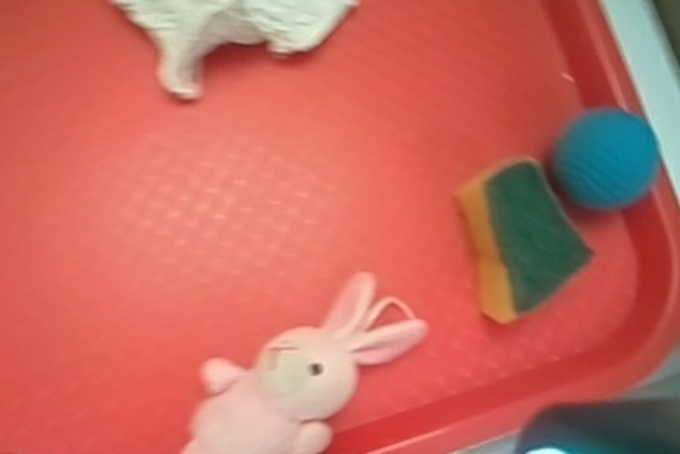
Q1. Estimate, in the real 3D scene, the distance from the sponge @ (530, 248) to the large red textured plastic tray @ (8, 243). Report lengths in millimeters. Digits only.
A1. 203

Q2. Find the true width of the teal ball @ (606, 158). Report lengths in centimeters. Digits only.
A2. 3.8

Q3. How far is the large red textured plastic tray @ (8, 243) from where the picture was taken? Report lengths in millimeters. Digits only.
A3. 236

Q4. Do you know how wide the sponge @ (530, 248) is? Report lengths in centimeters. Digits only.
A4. 3.7

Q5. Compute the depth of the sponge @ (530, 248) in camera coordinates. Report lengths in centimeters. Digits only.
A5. 22.1

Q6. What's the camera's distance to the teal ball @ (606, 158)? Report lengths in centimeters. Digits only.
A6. 22.3

